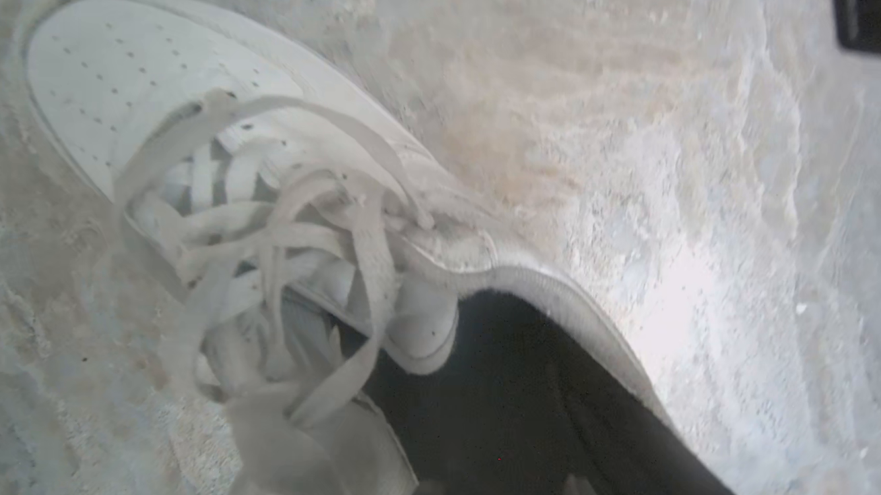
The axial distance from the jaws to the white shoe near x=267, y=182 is 6.2 cm.
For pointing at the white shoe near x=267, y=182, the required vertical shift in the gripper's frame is up.
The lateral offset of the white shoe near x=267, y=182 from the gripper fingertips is 7.0 cm left.
